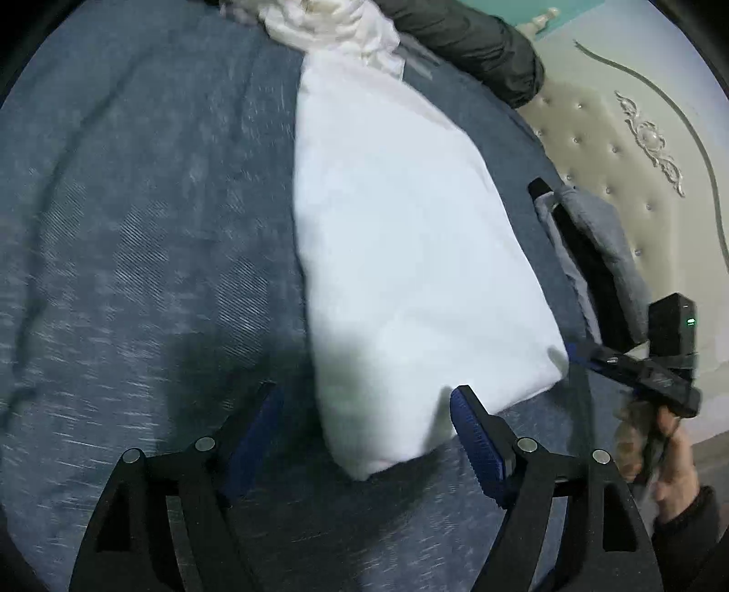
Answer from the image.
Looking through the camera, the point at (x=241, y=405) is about 0.115 m away.
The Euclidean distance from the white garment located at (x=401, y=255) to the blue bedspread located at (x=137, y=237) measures 0.144 m.
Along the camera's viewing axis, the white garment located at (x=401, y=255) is 0.160 m out.
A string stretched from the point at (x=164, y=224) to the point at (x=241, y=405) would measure 0.096 m.
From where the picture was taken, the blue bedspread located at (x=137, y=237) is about 0.100 m away.
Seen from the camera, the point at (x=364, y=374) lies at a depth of 0.125 m.
